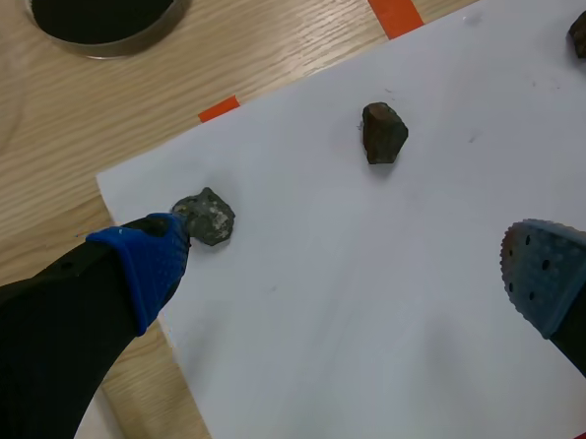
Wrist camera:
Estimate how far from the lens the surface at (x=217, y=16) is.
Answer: 0.196 m
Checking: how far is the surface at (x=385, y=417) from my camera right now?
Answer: 0.174 m
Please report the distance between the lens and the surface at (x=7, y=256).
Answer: 0.183 m
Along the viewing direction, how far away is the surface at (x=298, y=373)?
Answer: 0.176 m
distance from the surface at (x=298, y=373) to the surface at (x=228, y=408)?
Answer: 0.036 m
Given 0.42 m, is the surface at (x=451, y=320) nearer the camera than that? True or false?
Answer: true
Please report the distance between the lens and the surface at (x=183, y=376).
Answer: 0.177 m
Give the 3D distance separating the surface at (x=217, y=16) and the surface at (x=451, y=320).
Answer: 0.188 m
